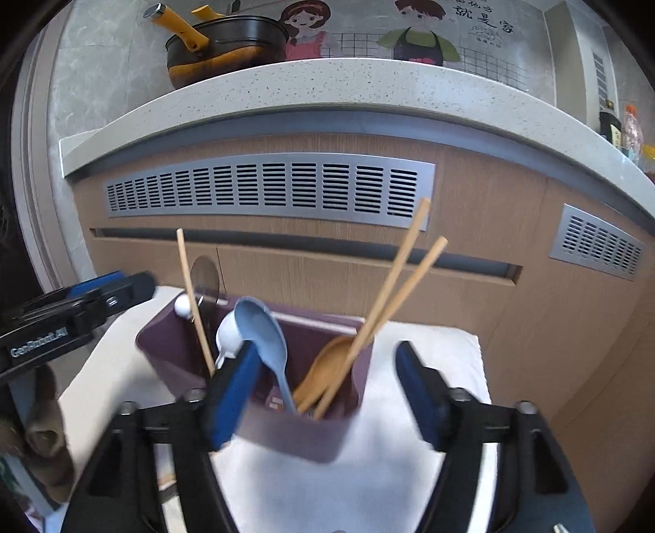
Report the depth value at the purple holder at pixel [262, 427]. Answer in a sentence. From the lens, the purple holder at pixel [262, 427] is about 16.1 centimetres away.
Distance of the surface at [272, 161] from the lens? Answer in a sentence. The camera is separated from the surface at [272, 161] by 27.4 centimetres.
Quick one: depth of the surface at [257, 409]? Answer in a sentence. Judging by eye, the surface at [257, 409] is 14.2 centimetres from the camera.
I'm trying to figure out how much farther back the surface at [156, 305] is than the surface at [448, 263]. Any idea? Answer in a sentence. The distance from the camera to the surface at [156, 305] exceeds that to the surface at [448, 263] by 7.2 centimetres.
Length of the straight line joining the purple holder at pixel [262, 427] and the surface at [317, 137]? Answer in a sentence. The straight-line distance between the purple holder at pixel [262, 427] and the surface at [317, 137] is 28.4 centimetres.
